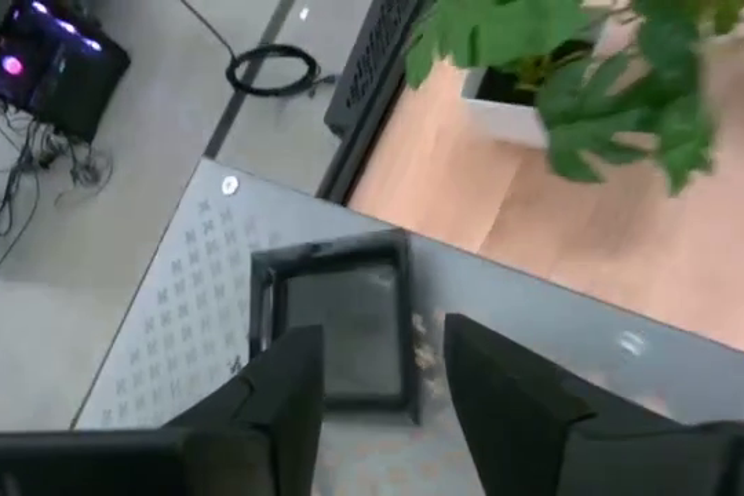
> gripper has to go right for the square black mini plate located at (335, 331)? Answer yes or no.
no
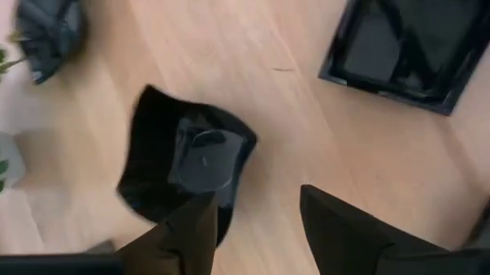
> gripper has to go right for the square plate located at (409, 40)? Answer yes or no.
yes
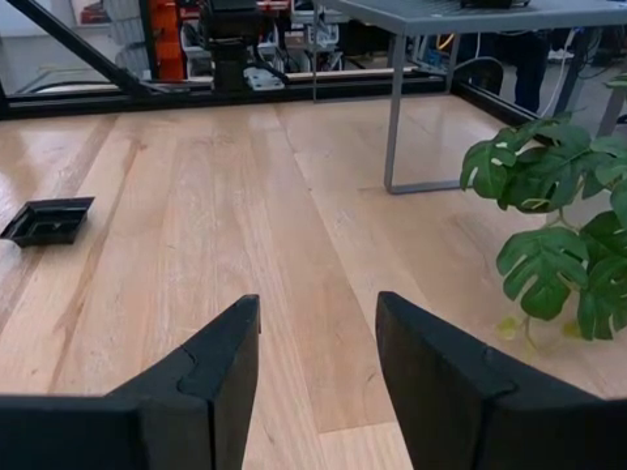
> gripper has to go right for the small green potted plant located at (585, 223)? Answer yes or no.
yes
